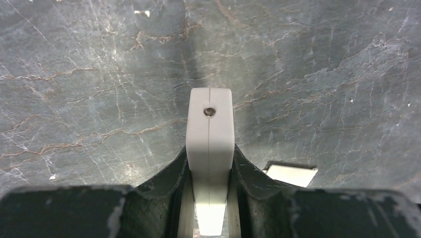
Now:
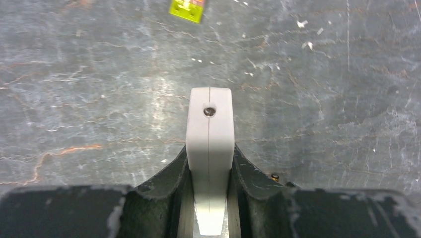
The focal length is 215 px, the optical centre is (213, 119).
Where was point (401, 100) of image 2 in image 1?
[394, 23]
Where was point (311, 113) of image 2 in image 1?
[264, 66]
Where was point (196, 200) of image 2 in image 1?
moved
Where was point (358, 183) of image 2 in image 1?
[330, 143]
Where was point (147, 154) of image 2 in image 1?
[19, 175]
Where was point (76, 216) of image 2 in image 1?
on the gripper
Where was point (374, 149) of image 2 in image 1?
[351, 100]
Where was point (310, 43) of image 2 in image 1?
out of view
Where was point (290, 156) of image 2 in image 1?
[240, 132]
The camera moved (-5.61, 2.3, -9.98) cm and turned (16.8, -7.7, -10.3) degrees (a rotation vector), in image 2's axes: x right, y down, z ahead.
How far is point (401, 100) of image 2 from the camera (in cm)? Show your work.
Match in image 1: (394, 23)
Lens distortion: small
Corrected for the turn = (394, 23) rotated by (-16.8, 7.7, 10.3) degrees = (445, 121)
Parallax in x = 445 - 401 = 44 px
Pixels from centre = 445 - 213 = 232 px
Depth = (focal length · move right - pixels from centre · move ahead) / parallax = (215 · (-5.61) - 232 · (-9.98)) / 44 = (-1206.15 - (-2315.36)) / 44 = 1109.21 / 44 = 25.2 cm
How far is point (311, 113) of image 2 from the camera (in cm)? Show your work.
Match in image 1: (264, 66)
Lens distortion: small
Corrected for the turn = (264, 66) rotated by (-16.8, 7.7, 10.3) degrees = (297, 142)
Parallax in y = 142 - 113 = 29 px
Pixels from centre = 142 - 119 = 23 px
Depth = (focal length · move down - pixels from centre · move ahead) / parallax = (215 · 2.3 - 23 · (-9.98)) / 29 = (494.5 - (-229.54)) / 29 = 724.04 / 29 = 25.0 cm
